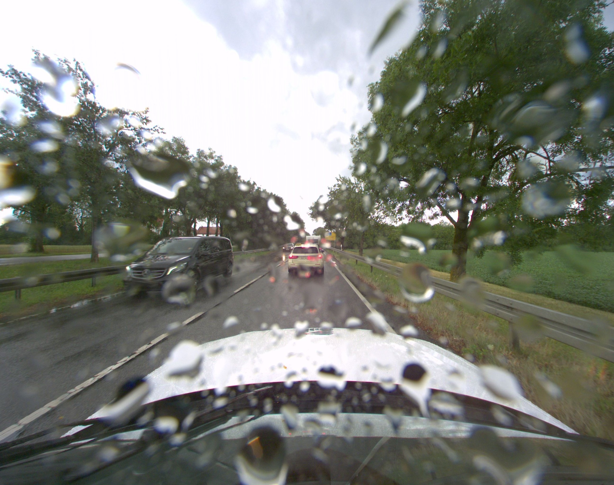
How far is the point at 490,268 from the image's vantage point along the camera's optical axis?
2195cm

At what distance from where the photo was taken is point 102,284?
8706mm

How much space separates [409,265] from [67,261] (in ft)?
97.4

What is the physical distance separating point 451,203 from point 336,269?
6.51 m

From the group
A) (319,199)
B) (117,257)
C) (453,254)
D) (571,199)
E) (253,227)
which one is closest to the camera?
(571,199)

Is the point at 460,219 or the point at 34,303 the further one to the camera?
the point at 460,219

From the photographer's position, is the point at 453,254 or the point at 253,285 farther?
the point at 453,254

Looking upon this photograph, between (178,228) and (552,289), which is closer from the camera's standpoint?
(552,289)

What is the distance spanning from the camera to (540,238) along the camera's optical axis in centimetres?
507

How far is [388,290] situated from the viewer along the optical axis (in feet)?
22.6

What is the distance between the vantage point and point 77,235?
54.9 meters

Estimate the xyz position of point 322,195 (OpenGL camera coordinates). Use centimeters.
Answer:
(210, 875, -4481)

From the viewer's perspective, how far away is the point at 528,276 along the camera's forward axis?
53.4 feet

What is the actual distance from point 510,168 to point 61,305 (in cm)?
1255

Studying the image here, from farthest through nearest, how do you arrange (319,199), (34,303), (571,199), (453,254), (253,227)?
1. (319,199)
2. (253,227)
3. (453,254)
4. (34,303)
5. (571,199)

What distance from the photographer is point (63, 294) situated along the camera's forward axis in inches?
262

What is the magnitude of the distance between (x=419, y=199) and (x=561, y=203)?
11.8 ft

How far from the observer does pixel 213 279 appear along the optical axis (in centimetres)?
880

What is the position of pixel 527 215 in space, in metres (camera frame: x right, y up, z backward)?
(5.01, 0.58, -5.34)

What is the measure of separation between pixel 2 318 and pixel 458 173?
447 inches

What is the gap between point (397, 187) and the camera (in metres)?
13.0

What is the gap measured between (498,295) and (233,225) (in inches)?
1303

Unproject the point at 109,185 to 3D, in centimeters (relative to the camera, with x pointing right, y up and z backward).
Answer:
(-1211, 332, -1380)
